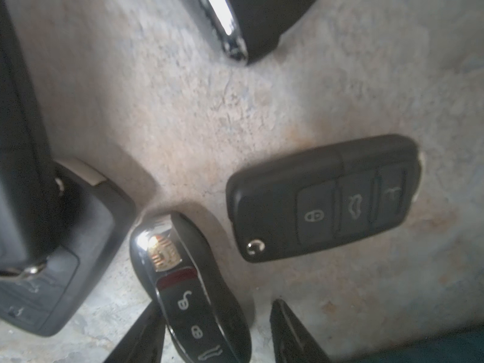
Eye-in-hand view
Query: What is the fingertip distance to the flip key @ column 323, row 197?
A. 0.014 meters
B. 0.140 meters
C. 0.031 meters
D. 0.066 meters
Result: D
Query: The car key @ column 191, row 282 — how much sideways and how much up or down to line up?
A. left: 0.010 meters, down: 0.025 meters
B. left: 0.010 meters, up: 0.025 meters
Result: B
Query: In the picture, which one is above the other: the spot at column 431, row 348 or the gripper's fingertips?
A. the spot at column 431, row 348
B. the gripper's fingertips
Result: B
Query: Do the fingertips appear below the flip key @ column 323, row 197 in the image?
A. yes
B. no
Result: A
